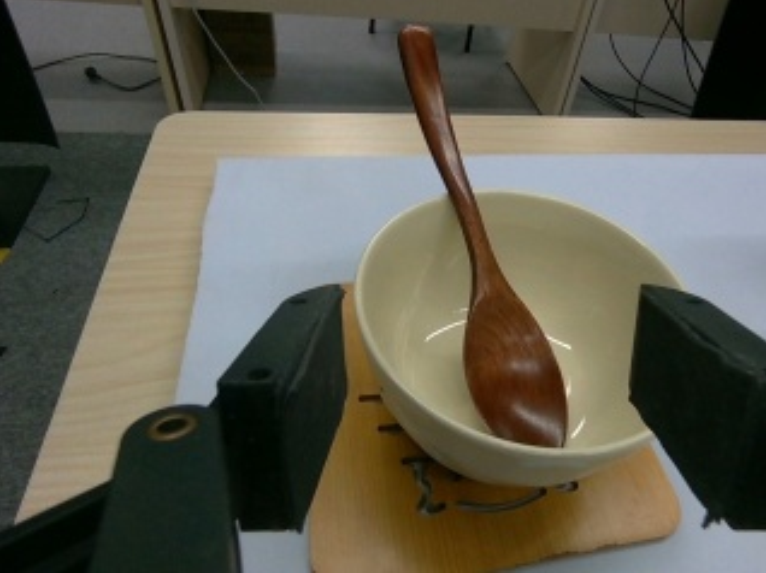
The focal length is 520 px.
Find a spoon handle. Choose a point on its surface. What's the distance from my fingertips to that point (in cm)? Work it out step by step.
Where the fingertips would meet: at (490, 319), depth ≈ 11.4 cm
Spoon handle: at (417, 49), depth ≈ 21.9 cm
Ahead = object depth - fingertip depth = 21.9 - 11.4 = 10.5 cm
Right of the fingertips ≈ -2.2 cm
Down from the fingertips ≈ -10.7 cm
Total distance = sqrt(ahead^2 + right^2 + down^2) = sqrt(10.5^2 + (-2.2)^2 + (-10.7)^2) = 15.2 cm
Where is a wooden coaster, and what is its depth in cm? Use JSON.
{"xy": [403, 518], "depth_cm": 18.7}
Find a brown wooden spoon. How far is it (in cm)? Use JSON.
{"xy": [514, 374], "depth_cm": 19.0}
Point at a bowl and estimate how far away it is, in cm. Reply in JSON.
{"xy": [576, 266], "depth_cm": 23.0}
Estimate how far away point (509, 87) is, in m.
2.032
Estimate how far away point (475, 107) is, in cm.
188.1
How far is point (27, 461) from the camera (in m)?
0.819
